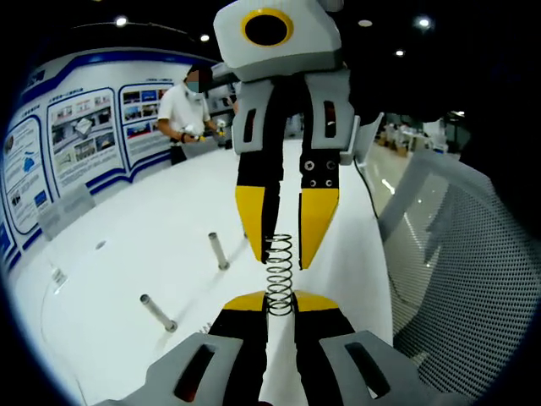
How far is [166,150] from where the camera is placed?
83.99 inches

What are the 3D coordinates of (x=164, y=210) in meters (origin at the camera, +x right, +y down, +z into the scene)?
(-0.315, 0.008, 0.438)

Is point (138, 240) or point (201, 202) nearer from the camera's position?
point (138, 240)

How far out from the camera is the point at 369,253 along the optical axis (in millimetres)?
236

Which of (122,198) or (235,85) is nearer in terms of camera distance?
(122,198)

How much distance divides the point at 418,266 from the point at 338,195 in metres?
0.270

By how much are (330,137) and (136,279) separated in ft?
1.062

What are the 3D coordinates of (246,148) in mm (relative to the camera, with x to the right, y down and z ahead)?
(-19, -37, 108)

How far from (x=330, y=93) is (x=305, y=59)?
0.090ft

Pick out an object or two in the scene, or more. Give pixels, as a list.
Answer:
- spring (279,274)
- person (184,111)

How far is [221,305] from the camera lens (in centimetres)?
18.2

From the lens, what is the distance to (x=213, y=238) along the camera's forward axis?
8.36 inches

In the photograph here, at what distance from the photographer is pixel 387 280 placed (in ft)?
0.612

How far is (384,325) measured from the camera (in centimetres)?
13.4

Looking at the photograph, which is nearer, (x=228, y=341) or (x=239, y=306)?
(x=228, y=341)

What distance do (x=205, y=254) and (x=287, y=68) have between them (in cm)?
27.2

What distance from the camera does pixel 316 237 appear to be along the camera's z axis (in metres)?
0.093

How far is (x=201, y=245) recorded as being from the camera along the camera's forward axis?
0.289 m
